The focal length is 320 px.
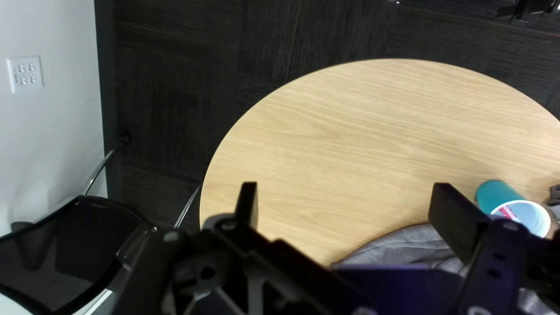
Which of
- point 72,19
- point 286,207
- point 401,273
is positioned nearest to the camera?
point 401,273

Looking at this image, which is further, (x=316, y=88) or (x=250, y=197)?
(x=316, y=88)

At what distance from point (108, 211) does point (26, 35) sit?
31.33 inches

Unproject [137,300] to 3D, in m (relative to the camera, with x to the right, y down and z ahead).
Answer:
(-0.037, 0.036, 0.081)

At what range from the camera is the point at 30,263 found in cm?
153.9

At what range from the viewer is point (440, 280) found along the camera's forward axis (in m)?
0.091

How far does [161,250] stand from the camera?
100mm

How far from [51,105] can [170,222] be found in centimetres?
92.5

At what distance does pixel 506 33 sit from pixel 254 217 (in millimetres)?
1501

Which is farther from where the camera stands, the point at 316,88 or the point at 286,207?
the point at 286,207

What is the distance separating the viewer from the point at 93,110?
68.71 inches

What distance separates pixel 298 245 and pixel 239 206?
72.2cm

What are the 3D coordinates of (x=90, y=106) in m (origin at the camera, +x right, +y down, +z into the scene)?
(-1.023, -0.274, 1.716)

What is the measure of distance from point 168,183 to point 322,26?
123.7 cm

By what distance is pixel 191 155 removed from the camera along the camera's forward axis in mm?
1801

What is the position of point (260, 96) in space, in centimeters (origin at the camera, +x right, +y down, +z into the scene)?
(-11.0, -30.1, 157.2)

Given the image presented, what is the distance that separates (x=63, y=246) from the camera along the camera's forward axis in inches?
63.85

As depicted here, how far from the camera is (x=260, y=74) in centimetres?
152.7

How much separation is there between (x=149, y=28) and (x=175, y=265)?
1727 millimetres

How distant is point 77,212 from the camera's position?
4.999ft

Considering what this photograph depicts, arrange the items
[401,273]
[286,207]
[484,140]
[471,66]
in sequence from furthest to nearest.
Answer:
[471,66] → [286,207] → [484,140] → [401,273]

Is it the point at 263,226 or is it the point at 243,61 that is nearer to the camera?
the point at 263,226

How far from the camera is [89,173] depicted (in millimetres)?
1847
